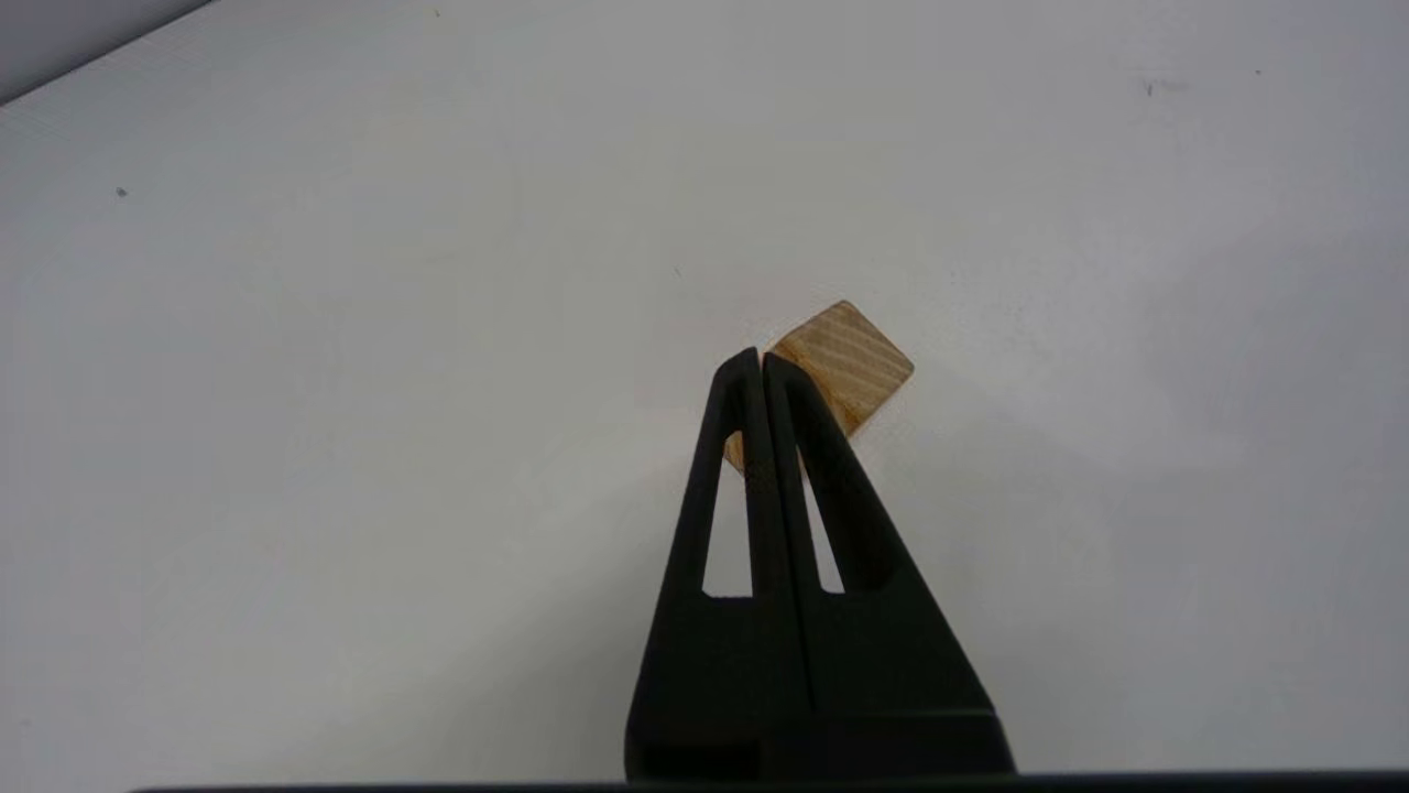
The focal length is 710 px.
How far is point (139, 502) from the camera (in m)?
0.177
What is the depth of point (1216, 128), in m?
0.182
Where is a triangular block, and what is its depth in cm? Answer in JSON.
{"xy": [847, 361], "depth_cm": 17.4}
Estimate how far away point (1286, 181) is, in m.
0.178
